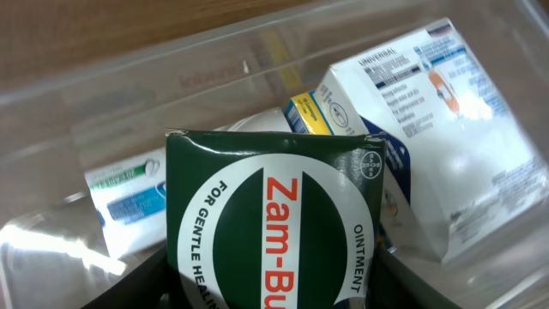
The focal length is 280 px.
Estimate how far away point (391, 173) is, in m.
0.13
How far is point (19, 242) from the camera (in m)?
0.17
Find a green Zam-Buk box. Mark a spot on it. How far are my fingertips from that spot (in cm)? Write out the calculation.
Where the fingertips would meet: pixel (272, 253), depth ≈ 9.5 cm
Green Zam-Buk box: pixel (273, 206), depth ≈ 7.1 cm
Forward = object depth - fingertip depth = 7.1 - 9.5 = -2.4 cm
Right of the fingertips ≈ 0.0 cm
Down from the fingertips ≈ -2.1 cm
Distance = √(forward² + right² + down²) = √((-2.4)² + 0.0² + (-2.1)²) = 3.2 cm
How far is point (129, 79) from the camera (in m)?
0.20
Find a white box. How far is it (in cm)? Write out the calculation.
Location: (413, 90)
Edges: (373, 48), (495, 229)
Size in the image = √((495 - 373)² + (229 - 48)²) = 218 px
Physical size ≈ 10.4 cm
Distance = focal length · physical size / size in the image = 280 · 10.4 / 218 = 13.4 cm
